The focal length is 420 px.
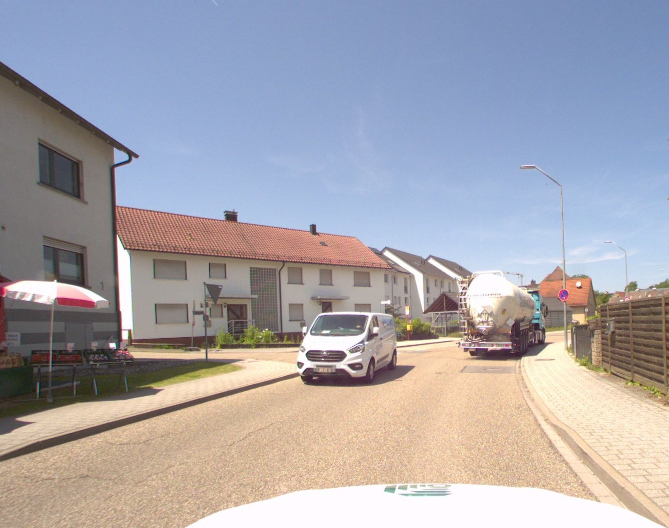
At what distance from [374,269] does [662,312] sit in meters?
30.6

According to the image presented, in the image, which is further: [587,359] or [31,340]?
[31,340]

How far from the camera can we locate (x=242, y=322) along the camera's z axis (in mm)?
30481

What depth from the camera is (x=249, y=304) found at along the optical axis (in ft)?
101

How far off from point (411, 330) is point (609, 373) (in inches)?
1002

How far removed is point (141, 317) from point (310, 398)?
21.5 m

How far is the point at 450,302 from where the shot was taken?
4701 centimetres

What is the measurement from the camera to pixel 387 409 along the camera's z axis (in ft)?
24.0

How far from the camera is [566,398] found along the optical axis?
7098 millimetres

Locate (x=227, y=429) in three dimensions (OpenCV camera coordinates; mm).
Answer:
(-1556, 2435, 6260)

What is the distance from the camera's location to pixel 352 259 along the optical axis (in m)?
36.0

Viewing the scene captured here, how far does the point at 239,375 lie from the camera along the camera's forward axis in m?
12.0

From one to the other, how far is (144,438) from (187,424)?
86 centimetres

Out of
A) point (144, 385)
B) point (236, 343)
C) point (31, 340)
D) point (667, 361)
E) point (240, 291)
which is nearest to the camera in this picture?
point (667, 361)

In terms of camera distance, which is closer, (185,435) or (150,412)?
(185,435)

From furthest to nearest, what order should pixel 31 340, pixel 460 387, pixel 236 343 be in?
pixel 236 343
pixel 31 340
pixel 460 387

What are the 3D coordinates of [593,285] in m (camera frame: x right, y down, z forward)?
(48.45, 3.49, 70.64)

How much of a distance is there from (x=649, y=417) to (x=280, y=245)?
3039 centimetres

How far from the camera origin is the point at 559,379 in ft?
31.2

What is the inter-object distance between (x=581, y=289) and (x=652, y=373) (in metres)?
73.7

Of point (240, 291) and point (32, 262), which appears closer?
point (32, 262)

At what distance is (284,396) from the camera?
8940 mm

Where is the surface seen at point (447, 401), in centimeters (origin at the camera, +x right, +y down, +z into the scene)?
(226, 271, 782)
